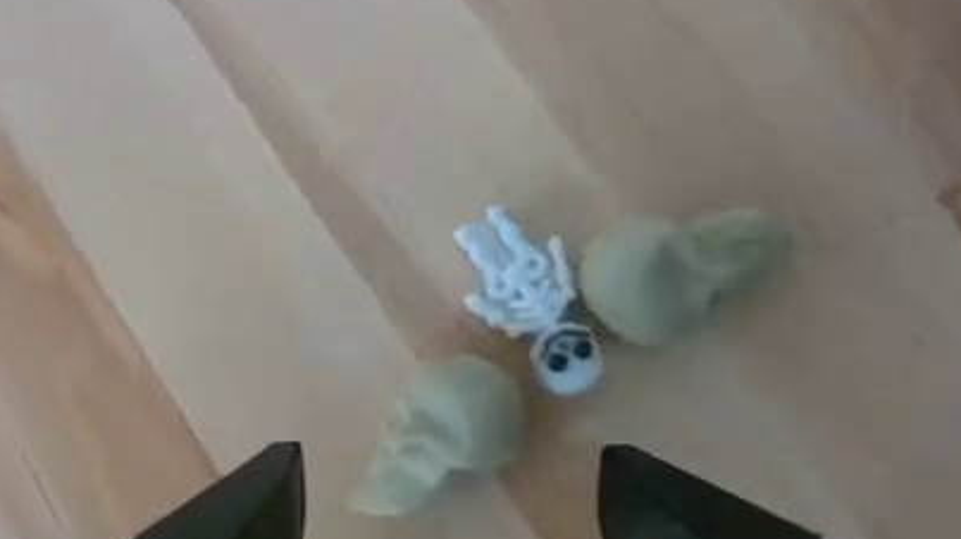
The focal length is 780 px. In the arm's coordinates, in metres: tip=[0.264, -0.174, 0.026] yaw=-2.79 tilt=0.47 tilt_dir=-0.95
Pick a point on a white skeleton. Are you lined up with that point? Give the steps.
White skeleton: at (528, 292)
Where the gripper would land: (461, 469)
Error right in the image ≈ 0.012 m
Error up in the image ≈ 0.030 m
Image right, in the arm's axes = (cos(yaw), sin(yaw)) = (cos(-2.79), sin(-2.79)) = (-0.939, -0.344)
Image up, in the arm's axes = (-sin(yaw), cos(yaw)) = (0.344, -0.939)
Move = error right × image right + error up × image up = 0.012 × (-0.939, -0.344) + 0.030 × (0.344, -0.939) = (-0.001, -0.032) m
New position = tip + move = (0.264, -0.174) + (-0.001, -0.032) = (0.263, -0.206) m
Distance to move = √((-0.001)² + (-0.032)²) = 0.032 m
Lined up (within 0.02 m)? 0.032 ≥ 0.02, so no
